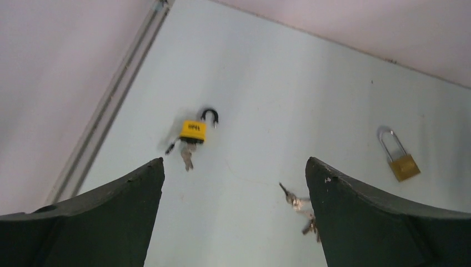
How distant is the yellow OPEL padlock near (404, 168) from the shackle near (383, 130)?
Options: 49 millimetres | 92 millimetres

92 millimetres

